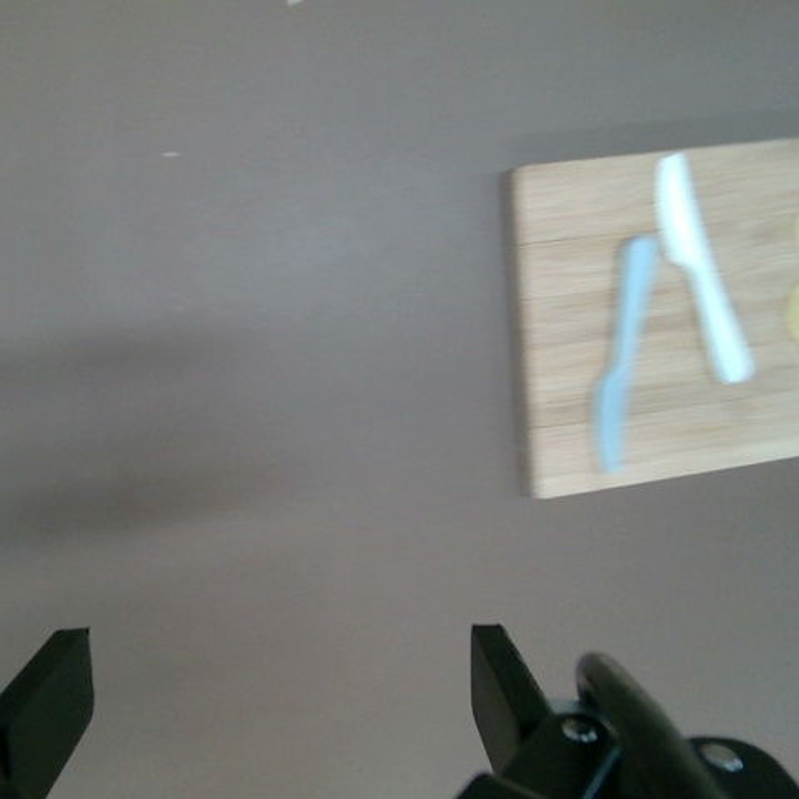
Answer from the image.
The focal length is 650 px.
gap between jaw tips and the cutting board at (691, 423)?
Close to 43.6 cm.

